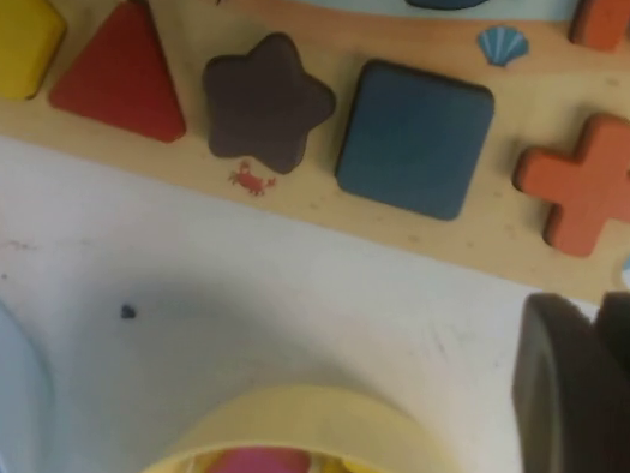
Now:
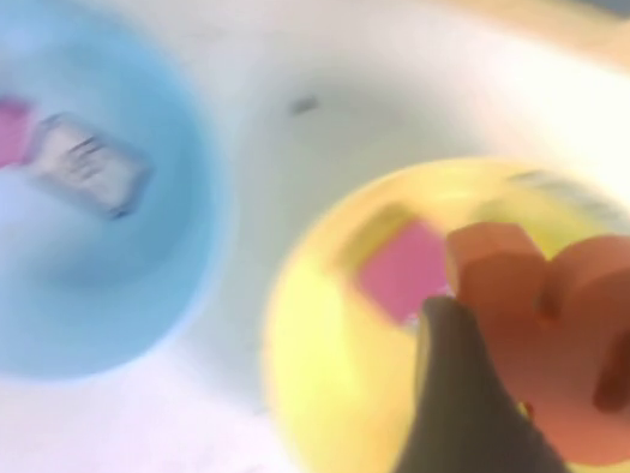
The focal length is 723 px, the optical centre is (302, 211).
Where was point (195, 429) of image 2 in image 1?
out of view
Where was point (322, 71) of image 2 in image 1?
[140, 277]
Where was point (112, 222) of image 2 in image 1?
out of view
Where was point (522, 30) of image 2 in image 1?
[340, 229]
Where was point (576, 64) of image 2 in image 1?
[405, 258]
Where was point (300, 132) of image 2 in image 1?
[131, 339]
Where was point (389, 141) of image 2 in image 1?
[223, 343]
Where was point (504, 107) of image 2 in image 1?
[337, 305]
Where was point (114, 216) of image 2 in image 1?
out of view
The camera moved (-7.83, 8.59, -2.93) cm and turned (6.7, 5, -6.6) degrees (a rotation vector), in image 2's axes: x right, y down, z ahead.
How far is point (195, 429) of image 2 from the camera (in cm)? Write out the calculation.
In image 1: out of view, so can't triangulate
Depth by eye ~ 26.9 cm
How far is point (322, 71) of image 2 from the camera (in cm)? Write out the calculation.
In image 1: (140, 277)
Lens distortion: small
With the camera's turn undone = (140, 277) rotated by (-6.7, -5, 6.6) degrees = (57, 342)
Parallax in y = 342 - 71 = 271 px
Pixels from centre = 342 - 211 = 131 px
Depth = (focal length * move down - pixels from centre * move ahead) / parallax = (723 * 8.59 - 131 * (-2.93)) / 271 = (6210.57 - (-383.83)) / 271 = 6594.4 / 271 = 24.3 cm
